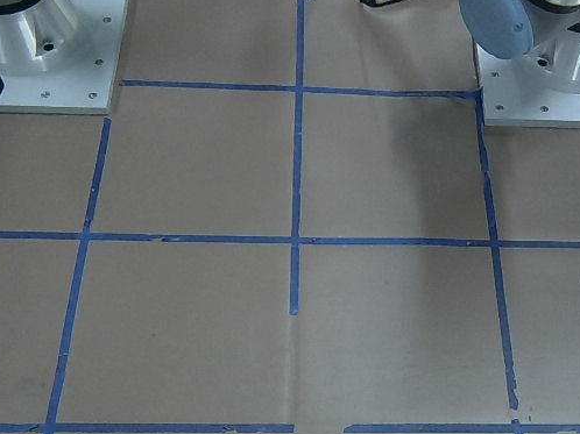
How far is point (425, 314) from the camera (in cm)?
93.2
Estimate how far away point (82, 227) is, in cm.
96.3
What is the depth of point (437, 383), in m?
0.880
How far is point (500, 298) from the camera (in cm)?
94.3
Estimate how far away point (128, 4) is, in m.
1.152
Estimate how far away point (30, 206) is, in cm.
98.2
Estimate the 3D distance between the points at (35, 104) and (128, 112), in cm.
11.9
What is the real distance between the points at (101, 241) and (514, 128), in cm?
54.8
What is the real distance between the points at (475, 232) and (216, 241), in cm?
31.3
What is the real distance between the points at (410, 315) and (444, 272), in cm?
7.1
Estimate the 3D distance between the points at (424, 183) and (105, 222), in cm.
39.4
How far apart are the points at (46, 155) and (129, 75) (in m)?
0.164
